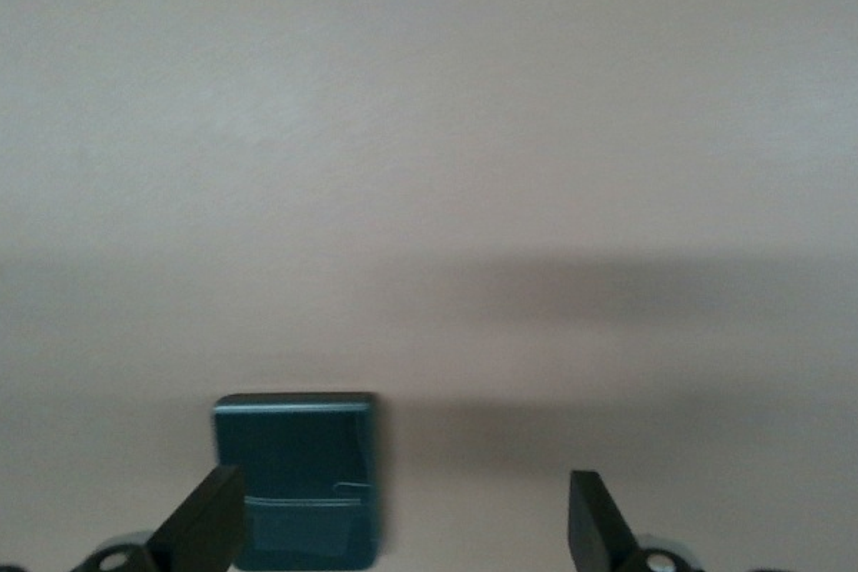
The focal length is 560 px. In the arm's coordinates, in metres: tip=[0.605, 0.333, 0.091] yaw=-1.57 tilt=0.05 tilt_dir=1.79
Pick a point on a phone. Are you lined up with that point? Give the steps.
Phone: pixel (295, 481)
Where the gripper would land: (432, 384)
Error right in the picture ≈ -0.063 m
Error up in the picture ≈ -0.041 m
Picture right, in the arm's axes = (cos(yaw), sin(yaw)) = (cos(-1.57), sin(-1.57)) = (0.001, -1.000)
Picture up, in the arm's axes = (-sin(yaw), cos(yaw)) = (1.000, 0.001)
Move = error right × picture right + error up × picture up = -0.063 × (0.001, -1.000) + (-0.041) × (1.000, 0.001) = (-0.041, 0.063) m
Target = tip + move = (0.605, 0.333) + (-0.041, 0.063) = (0.564, 0.396) m
Distance to move = √((-0.041)² + 0.063²) = 0.075 m
Lined up (within 0.02 m)? 0.075 ≥ 0.02, so no
